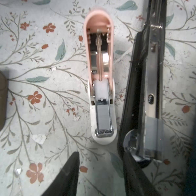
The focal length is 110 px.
Operator: How far should I advance the hand so its fingertips are level with the open pink stapler located at (98, 51) in centimetres?
Robot: It's 4 cm.
Operator: What left-right and up-down translation of the end effector aligns it with the open pink stapler located at (98, 51), leaving depth alone in centimetres?
Robot: Move the gripper 0 cm left and 8 cm up.
